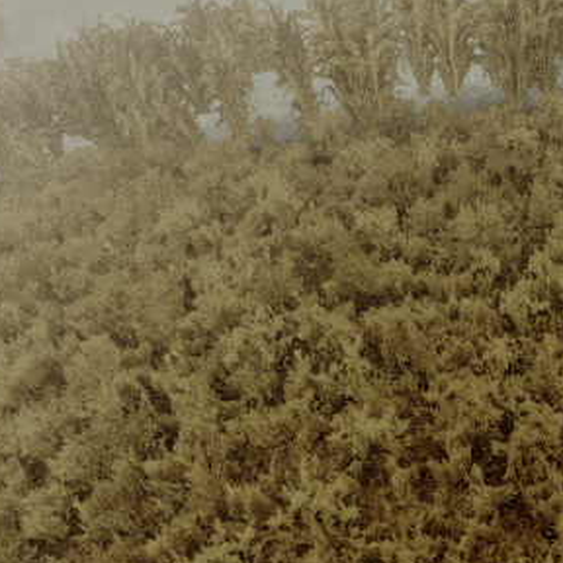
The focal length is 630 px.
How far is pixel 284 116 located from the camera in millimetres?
11109

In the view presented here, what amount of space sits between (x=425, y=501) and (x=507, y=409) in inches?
37.9

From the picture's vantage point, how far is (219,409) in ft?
20.3

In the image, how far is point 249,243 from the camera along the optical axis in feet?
25.5

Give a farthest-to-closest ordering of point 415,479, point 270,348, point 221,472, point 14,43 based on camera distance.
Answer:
point 14,43
point 270,348
point 221,472
point 415,479

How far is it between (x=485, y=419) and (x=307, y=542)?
63.2 inches

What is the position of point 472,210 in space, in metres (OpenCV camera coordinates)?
(2.08, -0.78, 6.54)

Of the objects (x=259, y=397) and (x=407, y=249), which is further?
(x=407, y=249)

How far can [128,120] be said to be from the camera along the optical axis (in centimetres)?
1003

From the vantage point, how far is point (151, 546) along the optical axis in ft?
16.8

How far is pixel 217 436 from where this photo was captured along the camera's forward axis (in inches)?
227

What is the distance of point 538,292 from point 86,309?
505 centimetres

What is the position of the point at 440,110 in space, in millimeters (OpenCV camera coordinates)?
(2247, -2405, 8353)

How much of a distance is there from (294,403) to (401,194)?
10.9 feet

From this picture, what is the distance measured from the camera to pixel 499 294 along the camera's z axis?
6151 millimetres

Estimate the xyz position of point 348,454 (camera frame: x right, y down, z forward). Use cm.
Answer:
(59, 141, 535)

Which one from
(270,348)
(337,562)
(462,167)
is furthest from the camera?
(462,167)

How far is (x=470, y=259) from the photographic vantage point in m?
6.43

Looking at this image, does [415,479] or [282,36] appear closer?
[415,479]

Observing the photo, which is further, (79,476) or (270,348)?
(270,348)

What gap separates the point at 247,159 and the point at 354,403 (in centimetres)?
482

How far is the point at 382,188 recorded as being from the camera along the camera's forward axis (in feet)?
25.4

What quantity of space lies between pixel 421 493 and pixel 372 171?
4.13 metres
